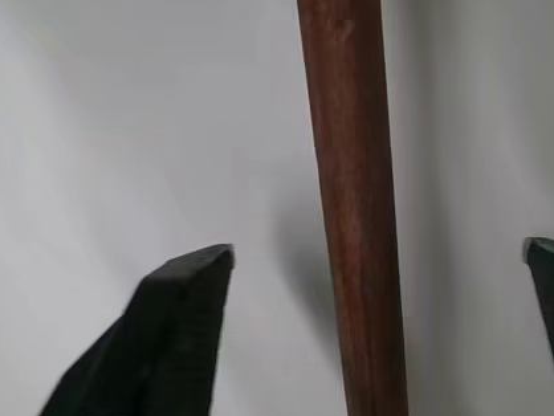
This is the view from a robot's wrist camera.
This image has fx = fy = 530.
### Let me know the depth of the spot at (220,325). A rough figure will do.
4 inches.

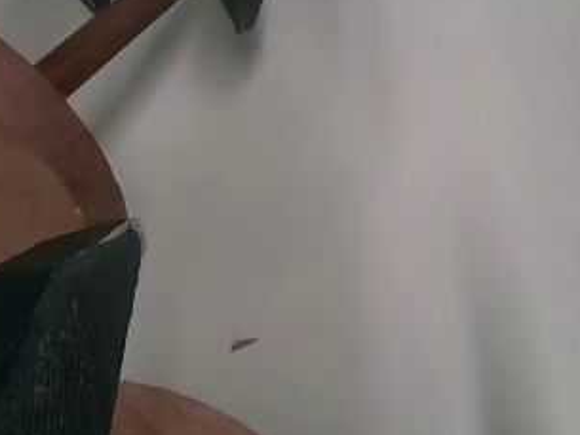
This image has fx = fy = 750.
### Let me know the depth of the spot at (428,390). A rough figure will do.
7 inches.

